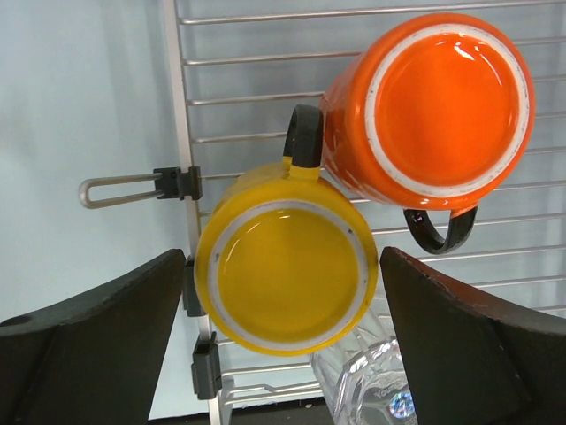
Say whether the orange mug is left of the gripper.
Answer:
No.
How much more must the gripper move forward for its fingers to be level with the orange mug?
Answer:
1.7 in.
